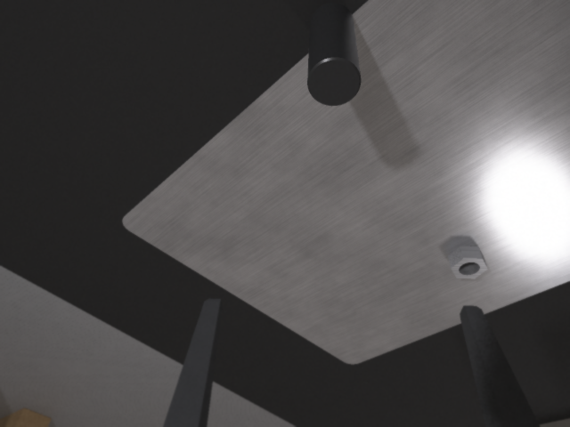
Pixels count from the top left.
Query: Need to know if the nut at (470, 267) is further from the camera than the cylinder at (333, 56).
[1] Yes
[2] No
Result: 1
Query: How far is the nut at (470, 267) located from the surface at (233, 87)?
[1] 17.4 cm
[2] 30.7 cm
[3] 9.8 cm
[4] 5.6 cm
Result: 2
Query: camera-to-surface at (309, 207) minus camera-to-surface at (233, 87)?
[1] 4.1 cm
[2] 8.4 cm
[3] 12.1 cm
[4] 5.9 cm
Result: 2
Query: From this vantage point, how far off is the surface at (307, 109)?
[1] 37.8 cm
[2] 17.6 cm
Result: 1
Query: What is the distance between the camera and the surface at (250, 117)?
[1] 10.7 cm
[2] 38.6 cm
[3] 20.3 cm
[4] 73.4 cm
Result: 2
